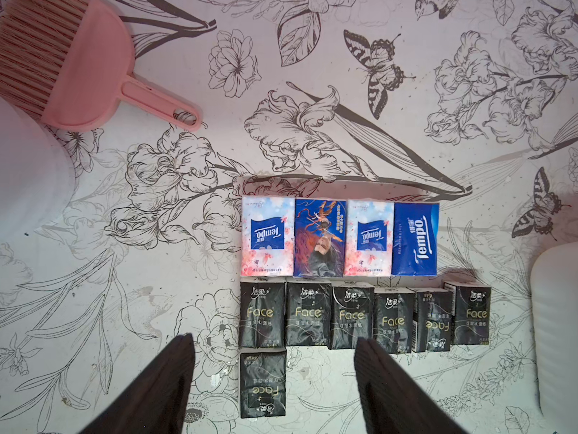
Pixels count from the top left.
The sideways and vertical offset from the gripper's axis to the pink brush is 8.1 inches left and 4.1 inches up.
Looking down the gripper's axis, the fingertips are behind the blue packet at x=416, y=217 by 6.4 inches.
Along the gripper's pointing direction, the pink brush lies ahead of the fingertips by 8.1 inches.
